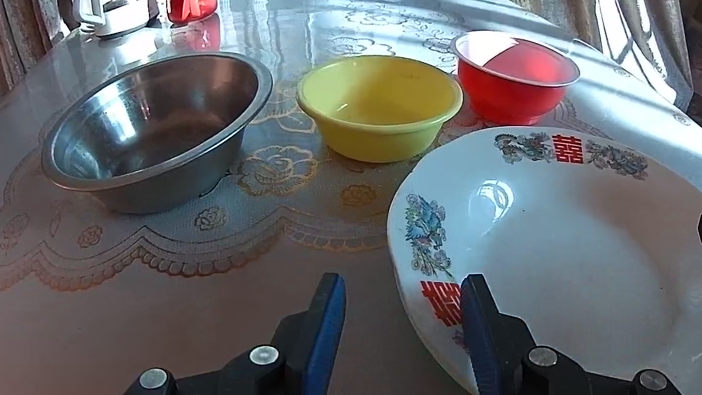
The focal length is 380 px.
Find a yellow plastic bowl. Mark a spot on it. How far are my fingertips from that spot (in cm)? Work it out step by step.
Where the fingertips would meet: pixel (399, 282), depth ≈ 13.1 cm
Yellow plastic bowl: pixel (378, 104), depth ≈ 30.8 cm
Ahead = object depth - fingertip depth = 30.8 - 13.1 = 17.7 cm
Right of the fingertips ≈ -1.8 cm
Down from the fingertips ≈ -10.0 cm
Total distance = √(ahead² + right² + down²) = √(17.7² + (-1.8)² + (-10.0)²) = 20.4 cm
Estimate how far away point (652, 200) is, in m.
0.195
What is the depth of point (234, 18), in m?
0.516
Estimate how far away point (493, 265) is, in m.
0.181
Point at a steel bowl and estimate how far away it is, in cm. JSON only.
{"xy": [156, 129], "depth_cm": 26.1}
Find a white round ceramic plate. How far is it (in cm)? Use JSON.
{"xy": [562, 246], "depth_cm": 19.2}
